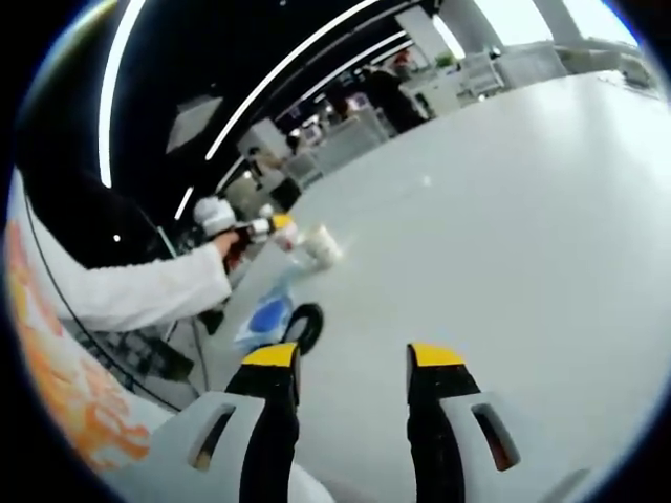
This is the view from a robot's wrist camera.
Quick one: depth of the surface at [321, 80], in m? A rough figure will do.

4.10 m

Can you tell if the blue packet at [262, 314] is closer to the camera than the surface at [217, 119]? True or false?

True

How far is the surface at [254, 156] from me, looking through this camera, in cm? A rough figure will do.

335 cm

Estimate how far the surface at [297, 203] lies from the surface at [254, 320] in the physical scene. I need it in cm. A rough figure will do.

79 cm

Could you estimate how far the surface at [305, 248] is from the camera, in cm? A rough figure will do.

45 cm

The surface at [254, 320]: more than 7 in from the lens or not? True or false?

True

